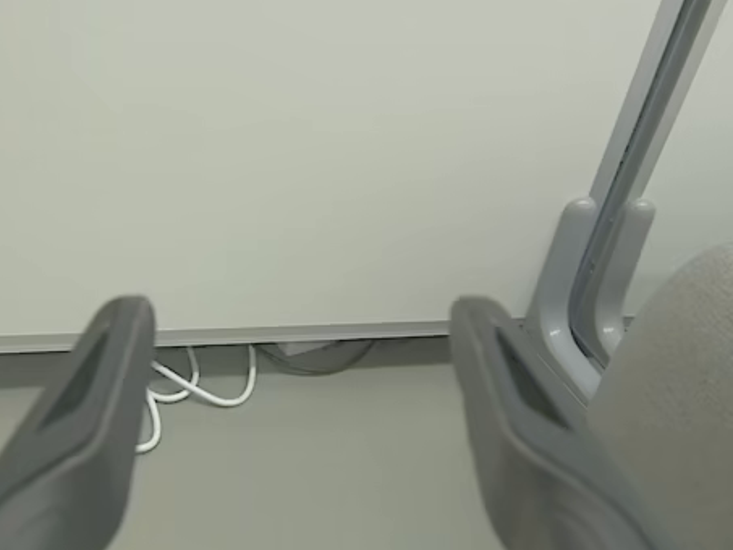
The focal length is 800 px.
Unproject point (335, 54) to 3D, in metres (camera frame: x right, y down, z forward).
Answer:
(-0.026, -0.194, 0.687)

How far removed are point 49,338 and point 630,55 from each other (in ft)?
2.076

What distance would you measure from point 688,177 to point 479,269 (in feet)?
0.854

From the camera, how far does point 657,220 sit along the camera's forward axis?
3.030 ft

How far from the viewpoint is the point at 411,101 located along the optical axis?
73.6cm

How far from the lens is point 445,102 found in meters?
0.747

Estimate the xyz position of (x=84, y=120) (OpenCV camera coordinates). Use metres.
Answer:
(-0.236, -0.130, 0.648)

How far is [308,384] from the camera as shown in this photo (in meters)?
0.886

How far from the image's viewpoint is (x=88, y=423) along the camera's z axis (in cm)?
8.0

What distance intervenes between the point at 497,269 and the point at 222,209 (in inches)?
12.74

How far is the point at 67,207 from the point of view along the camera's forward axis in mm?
686

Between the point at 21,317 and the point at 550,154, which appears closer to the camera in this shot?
the point at 21,317

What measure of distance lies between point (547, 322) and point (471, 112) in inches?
11.60

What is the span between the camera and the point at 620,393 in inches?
26.41

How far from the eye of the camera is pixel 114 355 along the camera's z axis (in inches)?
3.54

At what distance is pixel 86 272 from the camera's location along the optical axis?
2.384 feet

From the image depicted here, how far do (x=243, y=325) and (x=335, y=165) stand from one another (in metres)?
0.199

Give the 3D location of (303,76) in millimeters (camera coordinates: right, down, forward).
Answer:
(-55, -175, 687)

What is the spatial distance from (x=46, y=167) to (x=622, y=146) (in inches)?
22.68
